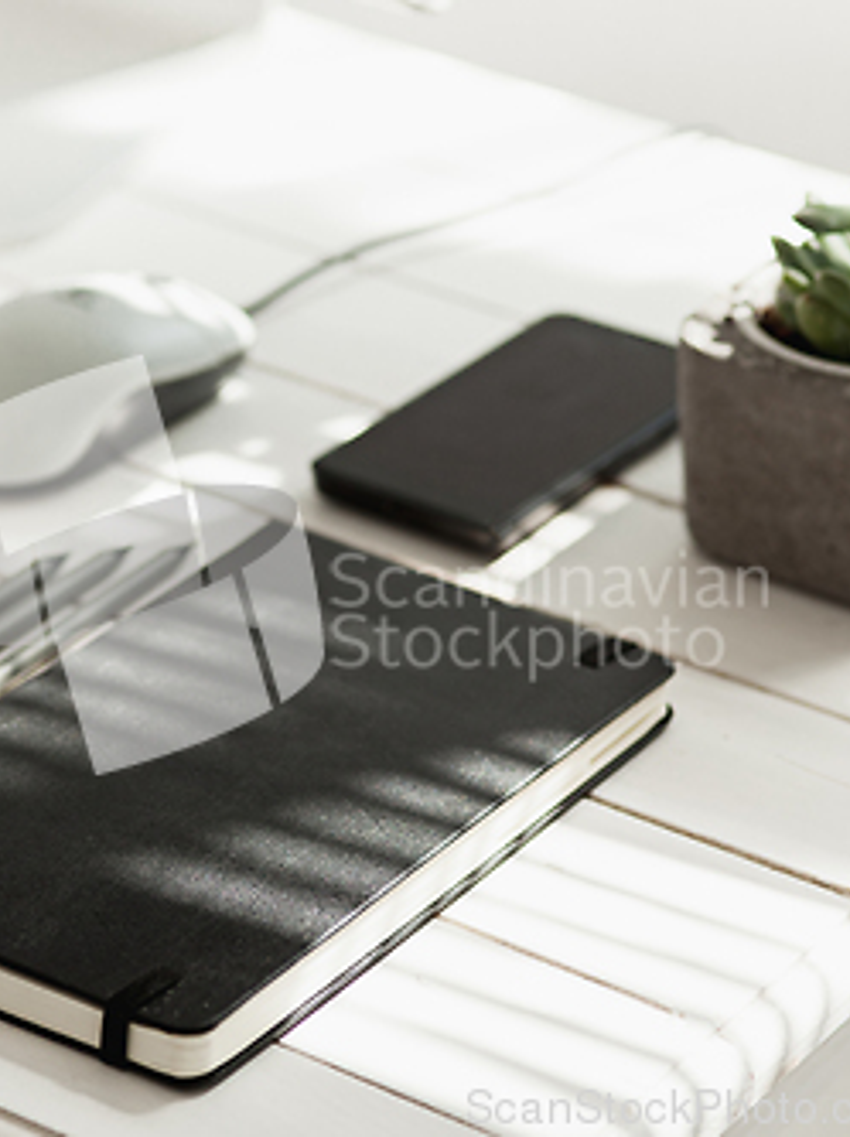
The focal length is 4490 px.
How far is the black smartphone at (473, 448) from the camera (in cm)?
141.4
